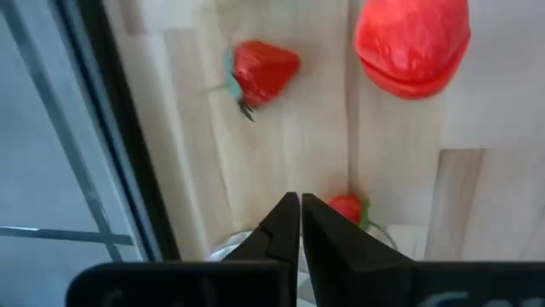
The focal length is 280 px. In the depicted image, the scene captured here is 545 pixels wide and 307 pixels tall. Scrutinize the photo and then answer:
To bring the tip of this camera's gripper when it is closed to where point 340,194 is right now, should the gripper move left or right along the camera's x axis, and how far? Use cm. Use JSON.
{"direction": "right", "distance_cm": 3.1}

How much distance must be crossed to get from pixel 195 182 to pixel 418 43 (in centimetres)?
15.6

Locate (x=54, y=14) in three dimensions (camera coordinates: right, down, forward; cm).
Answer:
(-12.0, -7.8, 14.9)

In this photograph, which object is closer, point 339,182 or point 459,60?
point 459,60

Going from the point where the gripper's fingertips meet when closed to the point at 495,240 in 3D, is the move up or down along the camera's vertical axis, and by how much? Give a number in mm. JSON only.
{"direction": "down", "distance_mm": 33}

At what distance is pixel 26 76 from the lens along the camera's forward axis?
0.193 m

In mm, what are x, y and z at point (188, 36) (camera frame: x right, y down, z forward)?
(-48, -67, 153)

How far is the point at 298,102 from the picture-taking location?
156 mm

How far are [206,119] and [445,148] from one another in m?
0.139

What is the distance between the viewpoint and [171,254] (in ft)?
0.714

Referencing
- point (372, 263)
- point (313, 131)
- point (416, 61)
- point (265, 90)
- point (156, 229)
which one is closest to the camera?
point (372, 263)

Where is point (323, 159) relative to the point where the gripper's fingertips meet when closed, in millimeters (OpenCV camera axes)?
(19, -17, 58)

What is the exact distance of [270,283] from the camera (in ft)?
0.113

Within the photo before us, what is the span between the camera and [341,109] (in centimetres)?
15.3

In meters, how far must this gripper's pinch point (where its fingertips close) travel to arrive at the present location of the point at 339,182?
0.069

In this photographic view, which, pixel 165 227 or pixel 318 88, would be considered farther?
pixel 165 227

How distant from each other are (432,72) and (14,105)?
277 millimetres

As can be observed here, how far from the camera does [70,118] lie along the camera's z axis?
7.88 inches

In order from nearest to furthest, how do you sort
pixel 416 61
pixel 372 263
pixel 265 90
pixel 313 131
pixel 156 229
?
pixel 372 263 < pixel 416 61 < pixel 265 90 < pixel 313 131 < pixel 156 229

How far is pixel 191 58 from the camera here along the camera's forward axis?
0.158 meters

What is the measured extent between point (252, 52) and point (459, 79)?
102 millimetres

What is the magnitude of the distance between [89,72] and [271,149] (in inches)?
4.53

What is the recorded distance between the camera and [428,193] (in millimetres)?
162

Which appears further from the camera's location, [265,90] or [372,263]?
[265,90]

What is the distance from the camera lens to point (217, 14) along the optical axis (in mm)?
145

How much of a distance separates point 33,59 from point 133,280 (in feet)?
0.740

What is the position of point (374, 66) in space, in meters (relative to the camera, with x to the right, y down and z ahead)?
(0.041, -0.036, 0.112)
